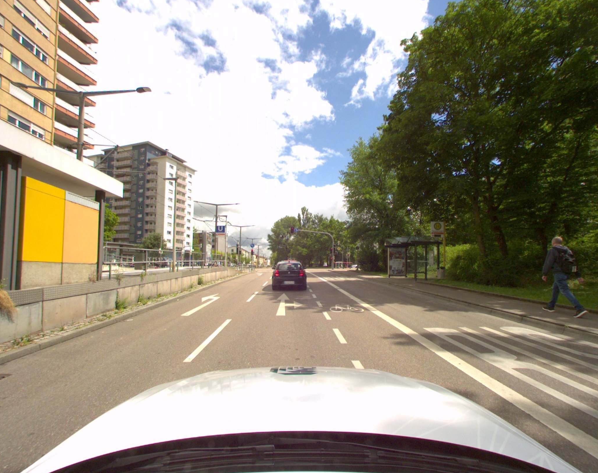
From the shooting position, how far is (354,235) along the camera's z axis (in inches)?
1056

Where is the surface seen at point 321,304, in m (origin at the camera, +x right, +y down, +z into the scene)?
(0.74, 2.26, 9.41)

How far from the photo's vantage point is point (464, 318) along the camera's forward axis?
706cm

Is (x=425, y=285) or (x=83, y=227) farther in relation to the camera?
(x=425, y=285)

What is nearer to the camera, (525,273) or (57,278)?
(57,278)

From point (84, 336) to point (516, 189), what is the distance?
18725 millimetres

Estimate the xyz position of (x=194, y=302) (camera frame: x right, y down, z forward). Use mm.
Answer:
(-3717, 2346, 9809)

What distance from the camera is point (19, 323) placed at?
189 inches

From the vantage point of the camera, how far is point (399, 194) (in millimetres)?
16344

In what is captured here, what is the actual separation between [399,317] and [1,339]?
8.06 meters

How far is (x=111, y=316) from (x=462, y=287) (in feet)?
43.1

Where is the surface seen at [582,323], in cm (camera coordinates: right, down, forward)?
(574, 177, 584)

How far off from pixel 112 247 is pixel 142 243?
246ft

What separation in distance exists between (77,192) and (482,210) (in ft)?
67.8

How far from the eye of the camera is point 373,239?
25.8 m

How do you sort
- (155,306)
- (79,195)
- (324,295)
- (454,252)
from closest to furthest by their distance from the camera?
1. (79,195)
2. (155,306)
3. (324,295)
4. (454,252)

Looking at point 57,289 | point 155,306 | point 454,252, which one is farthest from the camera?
point 454,252

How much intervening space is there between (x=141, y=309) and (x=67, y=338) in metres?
2.70

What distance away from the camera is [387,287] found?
15.0 meters

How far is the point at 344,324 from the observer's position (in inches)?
256

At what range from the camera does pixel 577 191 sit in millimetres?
16102

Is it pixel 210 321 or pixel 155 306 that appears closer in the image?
pixel 210 321

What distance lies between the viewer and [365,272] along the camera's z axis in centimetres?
2832
